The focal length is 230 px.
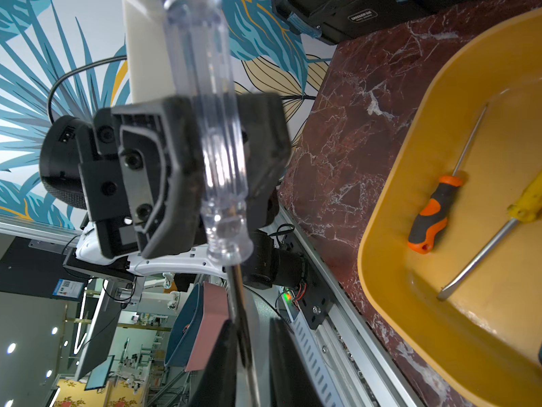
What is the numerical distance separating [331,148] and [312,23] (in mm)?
229

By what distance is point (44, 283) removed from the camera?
2.115ft

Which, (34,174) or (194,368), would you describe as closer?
(34,174)

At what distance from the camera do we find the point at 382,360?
0.278 metres

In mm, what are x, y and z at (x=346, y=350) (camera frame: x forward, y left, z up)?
(328, -103, -189)

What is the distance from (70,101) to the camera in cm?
48.9

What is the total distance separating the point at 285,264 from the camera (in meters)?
0.412

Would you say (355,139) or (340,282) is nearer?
(340,282)

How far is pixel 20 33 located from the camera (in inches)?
16.53

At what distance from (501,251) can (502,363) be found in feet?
0.261

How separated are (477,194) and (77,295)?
3.172 feet

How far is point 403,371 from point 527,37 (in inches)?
11.77

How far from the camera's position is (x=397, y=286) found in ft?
0.836

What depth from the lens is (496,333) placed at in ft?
0.654

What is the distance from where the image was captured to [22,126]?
1.574ft

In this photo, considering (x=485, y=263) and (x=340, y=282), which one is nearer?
(x=485, y=263)

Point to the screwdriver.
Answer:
(221,140)

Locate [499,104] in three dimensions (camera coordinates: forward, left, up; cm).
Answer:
(23.1, -21.6, 8.8)
